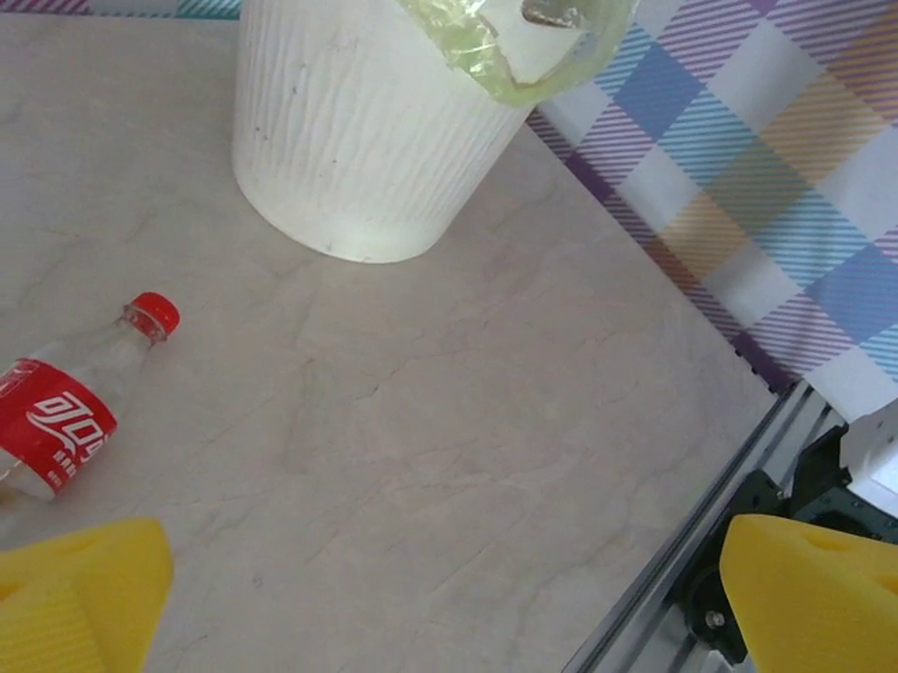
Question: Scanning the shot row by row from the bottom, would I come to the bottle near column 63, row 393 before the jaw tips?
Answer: no

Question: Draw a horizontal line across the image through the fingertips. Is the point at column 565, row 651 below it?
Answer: yes

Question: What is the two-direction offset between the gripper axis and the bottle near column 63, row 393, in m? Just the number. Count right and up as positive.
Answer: (-0.193, -0.075)

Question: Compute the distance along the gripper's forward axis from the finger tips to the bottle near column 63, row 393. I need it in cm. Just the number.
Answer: 17.0

